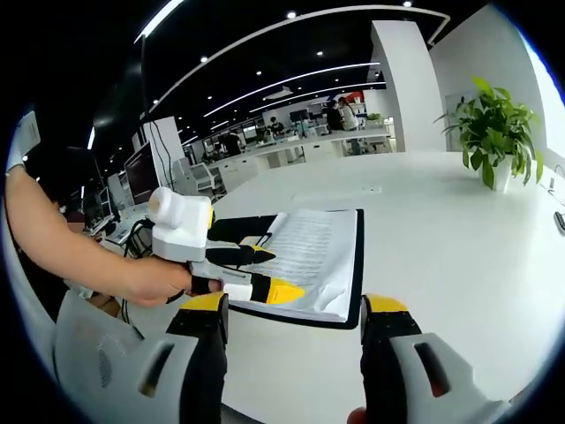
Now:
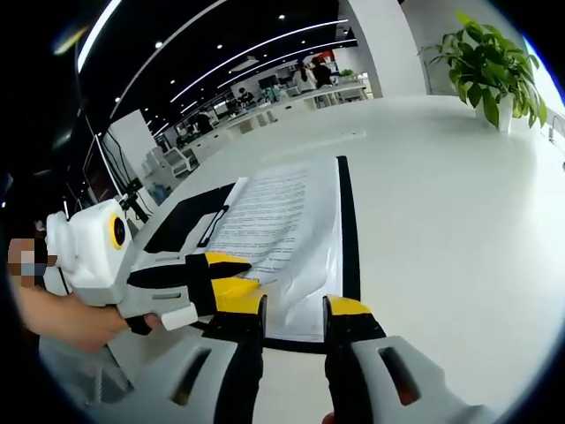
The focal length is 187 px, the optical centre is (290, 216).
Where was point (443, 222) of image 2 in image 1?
[420, 263]
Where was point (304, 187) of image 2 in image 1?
[330, 231]
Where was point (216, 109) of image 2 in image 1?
[245, 133]
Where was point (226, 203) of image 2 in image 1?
[269, 231]
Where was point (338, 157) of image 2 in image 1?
[357, 210]
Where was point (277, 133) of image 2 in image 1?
[307, 176]
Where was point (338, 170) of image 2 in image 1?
[356, 220]
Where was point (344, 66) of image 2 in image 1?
[372, 109]
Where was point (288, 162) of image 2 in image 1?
[318, 207]
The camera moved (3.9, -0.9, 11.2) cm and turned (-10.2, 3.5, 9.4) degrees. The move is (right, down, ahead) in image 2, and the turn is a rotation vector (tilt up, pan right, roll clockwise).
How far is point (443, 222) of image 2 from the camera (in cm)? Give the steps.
Match in image 1: (420, 263)
Lens distortion: too large to triangulate
Estimated depth: about 14.9 cm
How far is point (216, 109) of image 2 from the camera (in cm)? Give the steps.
Match in image 1: (245, 133)
Lens distortion: too large to triangulate
Estimated depth: about 471.2 cm
